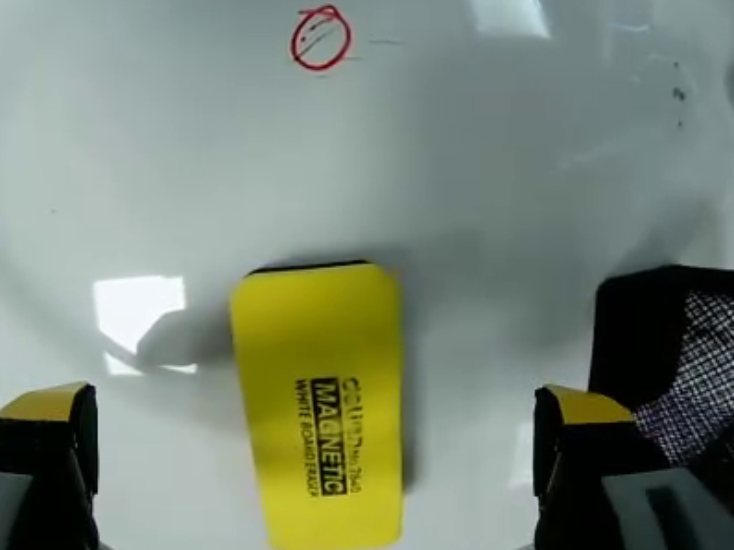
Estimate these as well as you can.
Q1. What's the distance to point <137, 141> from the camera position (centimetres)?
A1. 11.9 centimetres

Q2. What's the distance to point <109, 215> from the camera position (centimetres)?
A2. 12.0 centimetres

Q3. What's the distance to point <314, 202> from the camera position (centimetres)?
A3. 13.3 centimetres

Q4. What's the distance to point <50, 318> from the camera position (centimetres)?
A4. 11.9 centimetres

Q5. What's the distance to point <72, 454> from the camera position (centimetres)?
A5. 5.4 centimetres

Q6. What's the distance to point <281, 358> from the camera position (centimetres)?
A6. 10.9 centimetres

